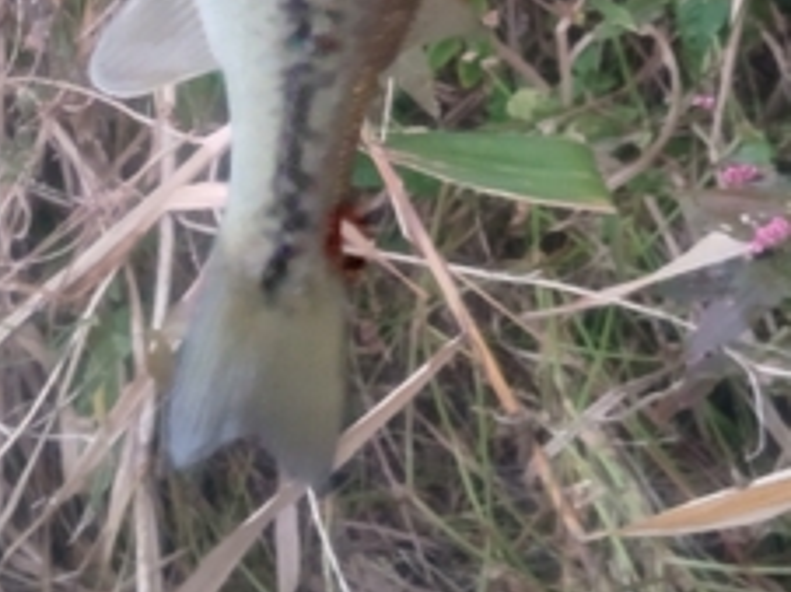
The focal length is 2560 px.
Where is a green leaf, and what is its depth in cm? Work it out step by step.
Location: (505, 166)
Opposite edges: (390, 145), (607, 190)
Size in the image = √((607 − 390)² + (190 − 145)²) = 222 px
Physical size ≈ 5.5 cm
Distance from the camera = focal length × physical size / size in the image = 2560 × 5.5 / 222 = 63.4 cm
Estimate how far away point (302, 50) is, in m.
0.520
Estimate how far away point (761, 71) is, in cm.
81.7
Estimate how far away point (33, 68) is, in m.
0.797
